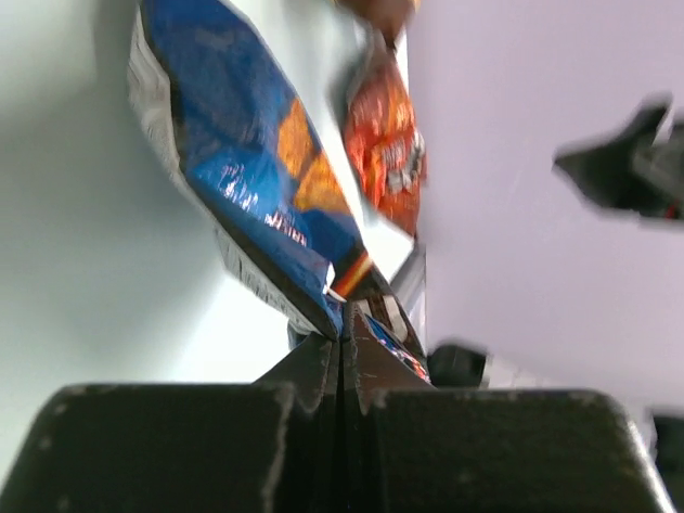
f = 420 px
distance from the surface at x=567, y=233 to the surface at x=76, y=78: 28.8in
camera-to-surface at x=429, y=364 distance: 21.3in
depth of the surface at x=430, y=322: 35.7in
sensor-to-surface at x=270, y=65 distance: 8.1in
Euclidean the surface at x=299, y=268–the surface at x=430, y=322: 32.4in
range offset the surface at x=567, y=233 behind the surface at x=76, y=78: 20.6in
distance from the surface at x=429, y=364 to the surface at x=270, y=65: 17.1in
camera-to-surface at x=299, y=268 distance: 4.8in
